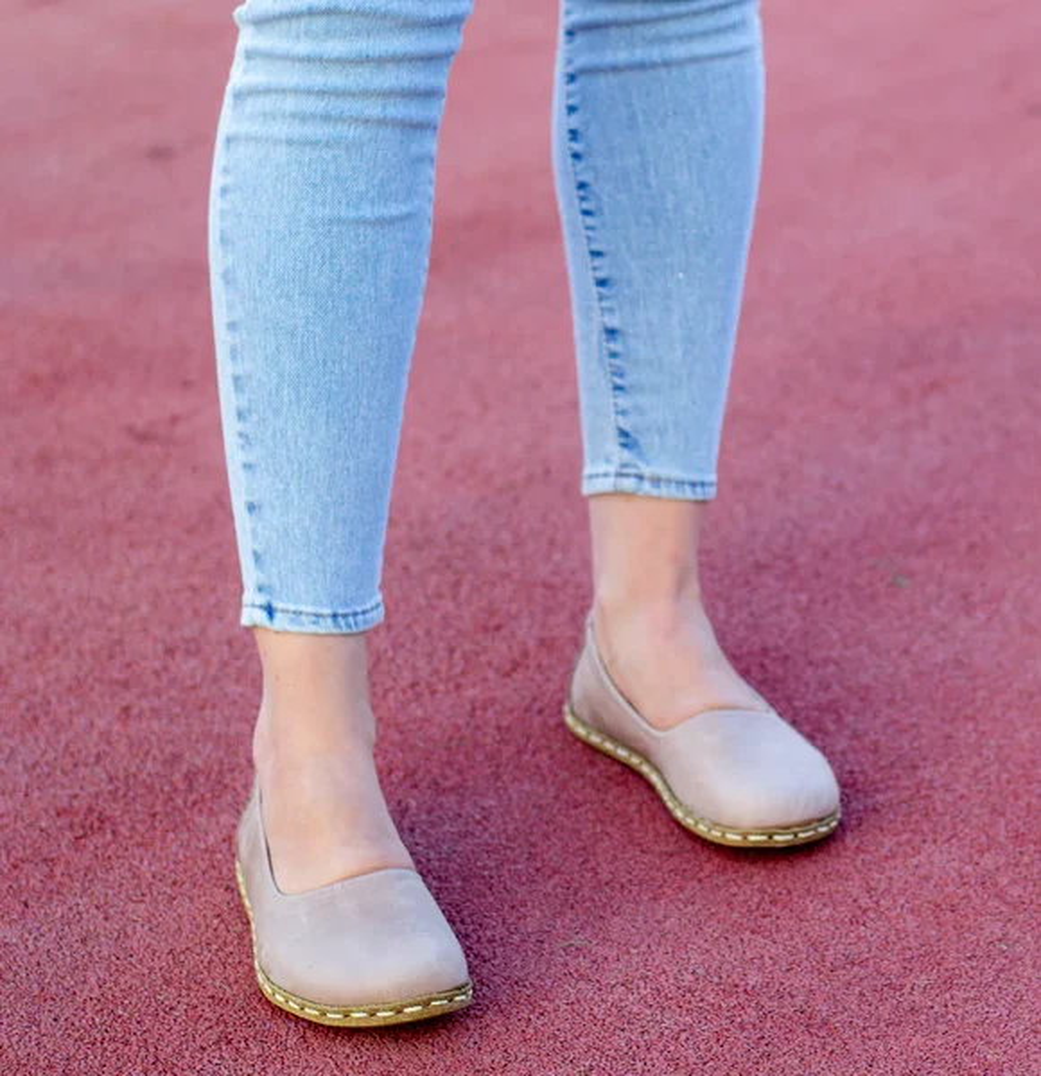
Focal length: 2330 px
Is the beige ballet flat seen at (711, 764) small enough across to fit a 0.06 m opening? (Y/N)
N
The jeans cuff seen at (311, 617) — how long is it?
It measures roughly 0.09 m.
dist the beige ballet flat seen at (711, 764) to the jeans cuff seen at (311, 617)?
The distance is about 0.34 m.
